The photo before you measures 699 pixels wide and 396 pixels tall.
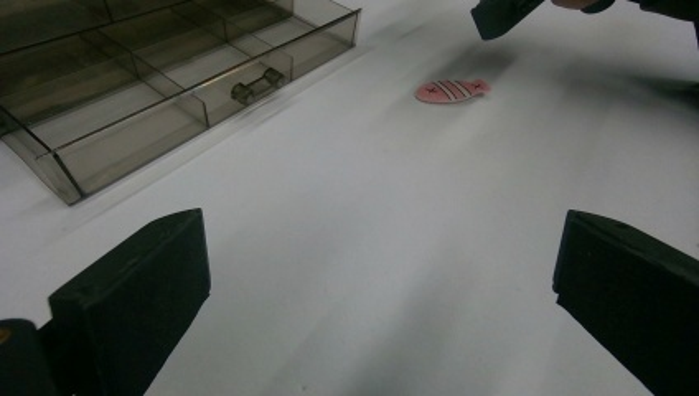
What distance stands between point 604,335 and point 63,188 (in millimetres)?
207

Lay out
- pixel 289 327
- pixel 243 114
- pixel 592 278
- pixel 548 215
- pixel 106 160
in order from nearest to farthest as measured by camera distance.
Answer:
pixel 592 278 → pixel 289 327 → pixel 106 160 → pixel 548 215 → pixel 243 114

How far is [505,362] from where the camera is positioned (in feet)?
0.465

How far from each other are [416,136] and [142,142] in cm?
15.4

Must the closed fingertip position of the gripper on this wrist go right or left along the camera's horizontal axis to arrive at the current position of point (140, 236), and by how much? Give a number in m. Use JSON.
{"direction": "left", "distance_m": 0.054}

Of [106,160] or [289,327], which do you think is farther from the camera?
[106,160]

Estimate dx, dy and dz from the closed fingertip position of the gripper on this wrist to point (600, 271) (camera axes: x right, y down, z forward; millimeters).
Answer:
(42, 7, -41)

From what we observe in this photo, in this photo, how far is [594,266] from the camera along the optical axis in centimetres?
7.4

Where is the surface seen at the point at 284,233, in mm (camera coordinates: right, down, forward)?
(-31, 17, 170)

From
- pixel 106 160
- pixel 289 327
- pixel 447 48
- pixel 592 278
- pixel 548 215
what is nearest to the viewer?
pixel 592 278

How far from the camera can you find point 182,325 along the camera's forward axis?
79mm

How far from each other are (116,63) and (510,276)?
0.889ft

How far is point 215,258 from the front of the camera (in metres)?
0.157

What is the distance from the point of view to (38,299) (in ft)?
0.452

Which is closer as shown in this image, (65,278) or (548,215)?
(65,278)

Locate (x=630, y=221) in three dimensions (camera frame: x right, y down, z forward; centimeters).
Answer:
(15.9, 1.3, 20.1)

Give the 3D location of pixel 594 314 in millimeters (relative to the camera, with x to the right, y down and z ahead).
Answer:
(52, 25, 75)

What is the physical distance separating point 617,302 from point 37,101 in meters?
0.281

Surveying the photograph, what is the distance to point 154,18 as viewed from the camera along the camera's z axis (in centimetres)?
27.4

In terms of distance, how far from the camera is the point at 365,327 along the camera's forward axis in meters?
0.145

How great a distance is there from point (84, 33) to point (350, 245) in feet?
0.723

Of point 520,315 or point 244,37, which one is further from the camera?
point 244,37

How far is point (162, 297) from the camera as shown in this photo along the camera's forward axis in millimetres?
72

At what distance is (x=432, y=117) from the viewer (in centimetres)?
24.3

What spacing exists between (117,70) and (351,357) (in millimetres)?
231

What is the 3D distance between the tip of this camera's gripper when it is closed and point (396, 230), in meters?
0.067

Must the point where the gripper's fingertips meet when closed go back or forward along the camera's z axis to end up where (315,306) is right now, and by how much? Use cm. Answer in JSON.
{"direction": "forward", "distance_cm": 3.5}
